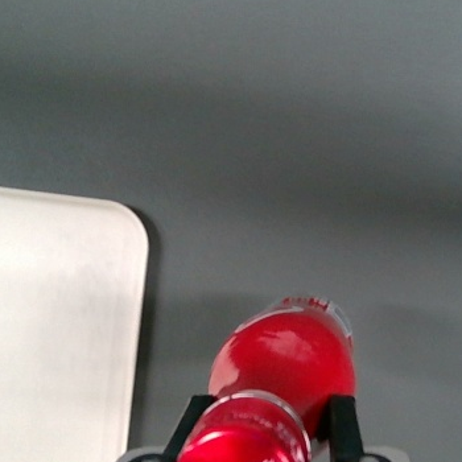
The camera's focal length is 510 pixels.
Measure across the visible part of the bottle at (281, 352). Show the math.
Physical size ≈ 4.4 cm
Edge pixels: (233, 332), (356, 385)
Apparent size = √((356 - 233)² + (385 - 332)²) = 134 px
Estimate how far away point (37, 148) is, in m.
0.41
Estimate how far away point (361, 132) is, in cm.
41.3
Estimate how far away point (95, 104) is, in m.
0.41
